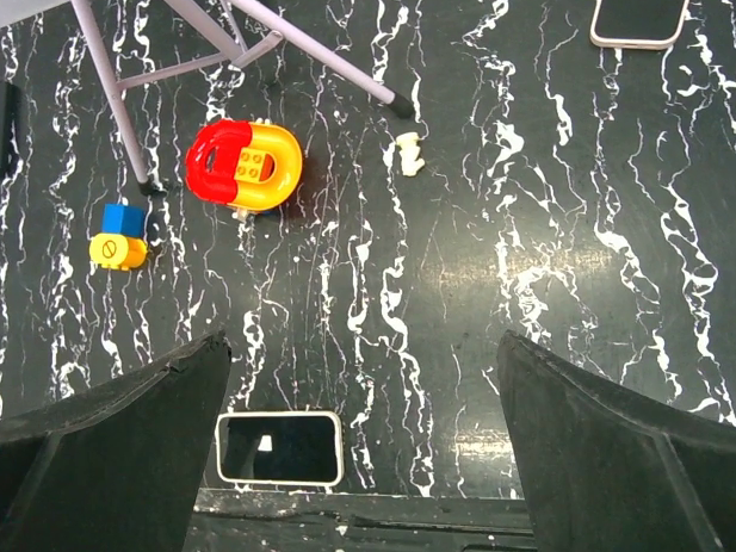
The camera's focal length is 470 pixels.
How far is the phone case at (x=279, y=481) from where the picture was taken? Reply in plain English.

About 20.0 in from the camera.

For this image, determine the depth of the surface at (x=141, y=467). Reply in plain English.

I'd estimate 3.6 in.

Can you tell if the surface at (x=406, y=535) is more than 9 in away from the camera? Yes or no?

Yes.

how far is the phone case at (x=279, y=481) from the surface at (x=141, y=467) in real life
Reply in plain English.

Estimated: 18.1 in.

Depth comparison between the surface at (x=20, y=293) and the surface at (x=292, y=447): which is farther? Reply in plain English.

The surface at (x=20, y=293) lies farther out.

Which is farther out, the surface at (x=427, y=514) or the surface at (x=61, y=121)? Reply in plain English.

The surface at (x=61, y=121), I'd say.

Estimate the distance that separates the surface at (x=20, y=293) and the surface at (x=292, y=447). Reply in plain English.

Looks like 19.0 in.

